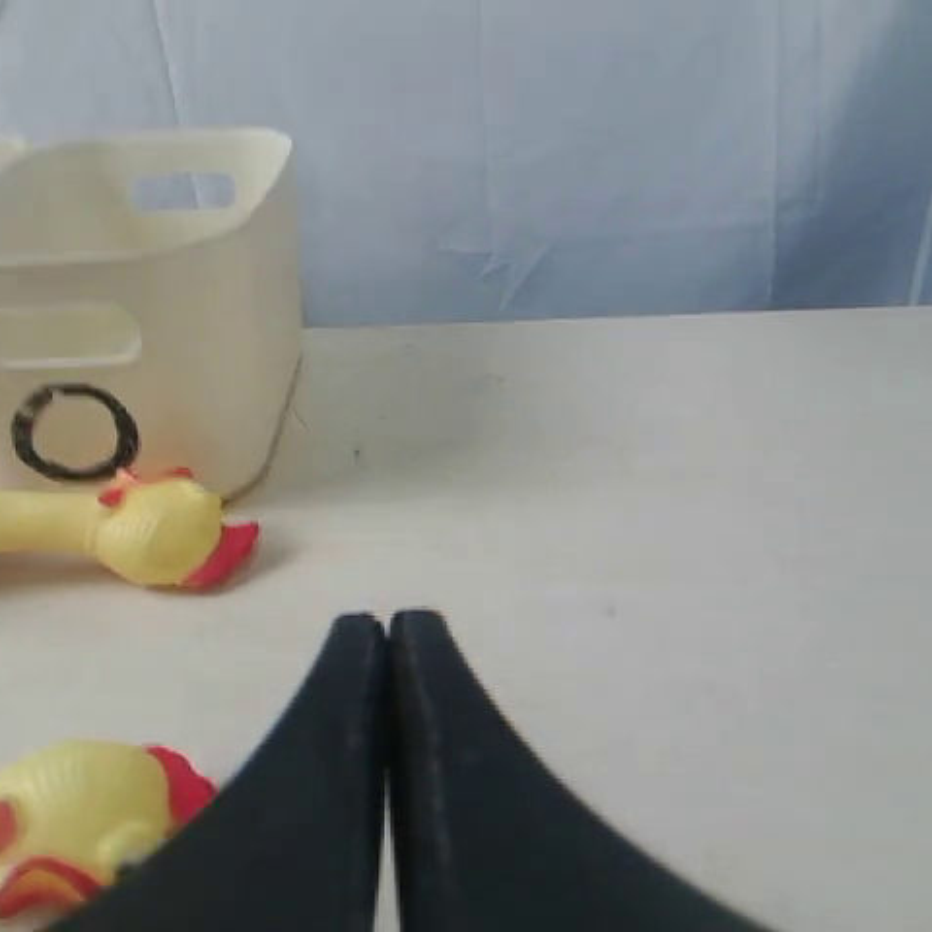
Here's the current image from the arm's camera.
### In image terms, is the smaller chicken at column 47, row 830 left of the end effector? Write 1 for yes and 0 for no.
1

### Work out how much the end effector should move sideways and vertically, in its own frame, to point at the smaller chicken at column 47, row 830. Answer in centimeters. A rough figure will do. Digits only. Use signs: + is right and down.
(-11, 16)

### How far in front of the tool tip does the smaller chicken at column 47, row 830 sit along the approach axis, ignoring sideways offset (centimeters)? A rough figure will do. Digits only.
14

